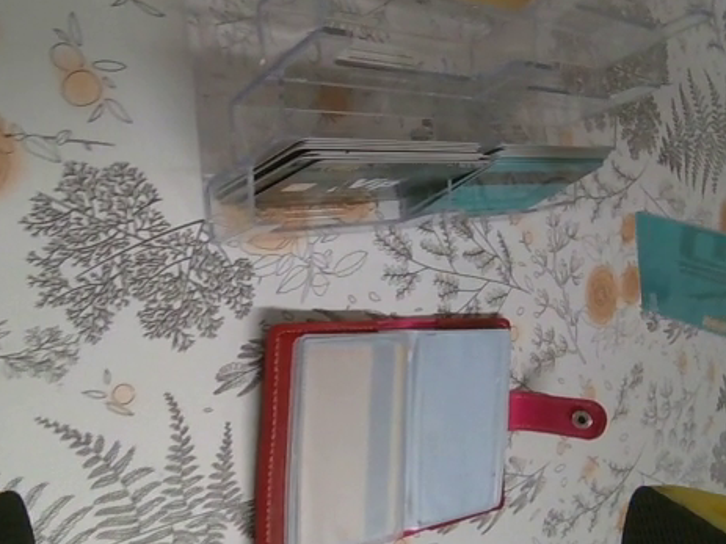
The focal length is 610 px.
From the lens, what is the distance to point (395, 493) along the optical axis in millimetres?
274

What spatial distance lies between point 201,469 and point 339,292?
92 millimetres

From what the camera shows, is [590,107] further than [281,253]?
Yes

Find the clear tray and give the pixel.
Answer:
(348, 108)

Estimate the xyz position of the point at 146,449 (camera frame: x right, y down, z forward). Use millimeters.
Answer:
(-76, 62, 207)

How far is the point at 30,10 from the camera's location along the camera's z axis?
182mm

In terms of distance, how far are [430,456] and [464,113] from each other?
17.1 centimetres

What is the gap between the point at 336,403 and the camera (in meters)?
0.25

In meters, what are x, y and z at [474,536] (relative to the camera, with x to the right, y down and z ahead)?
(0.059, 0.142, 0.327)

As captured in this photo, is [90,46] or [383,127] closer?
[90,46]

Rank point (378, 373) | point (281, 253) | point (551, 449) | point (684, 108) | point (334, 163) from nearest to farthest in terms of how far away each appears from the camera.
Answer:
point (334, 163), point (281, 253), point (378, 373), point (551, 449), point (684, 108)

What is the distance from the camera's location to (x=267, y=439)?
0.23 meters

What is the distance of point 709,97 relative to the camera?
51.7 cm

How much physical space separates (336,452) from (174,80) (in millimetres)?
157

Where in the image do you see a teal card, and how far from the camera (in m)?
(717, 289), 0.203 m

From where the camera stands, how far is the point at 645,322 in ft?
1.48

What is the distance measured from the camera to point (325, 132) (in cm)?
25.8

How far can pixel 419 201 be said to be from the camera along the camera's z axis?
28.0 centimetres

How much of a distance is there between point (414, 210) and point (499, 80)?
0.238ft
